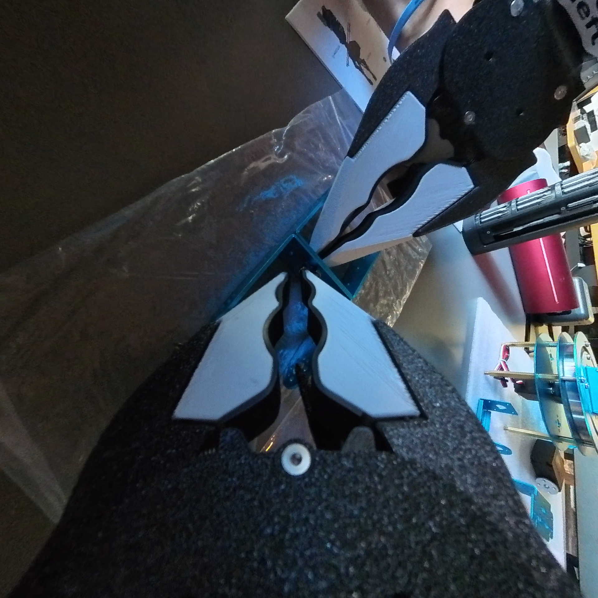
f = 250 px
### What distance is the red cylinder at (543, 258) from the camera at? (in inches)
14.7 in

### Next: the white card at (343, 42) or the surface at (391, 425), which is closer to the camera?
the surface at (391, 425)

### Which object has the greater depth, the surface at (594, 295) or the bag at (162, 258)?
the surface at (594, 295)

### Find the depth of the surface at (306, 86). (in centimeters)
20.5 cm

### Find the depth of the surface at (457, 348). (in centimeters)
27.0 cm

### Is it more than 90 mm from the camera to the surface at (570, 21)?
yep

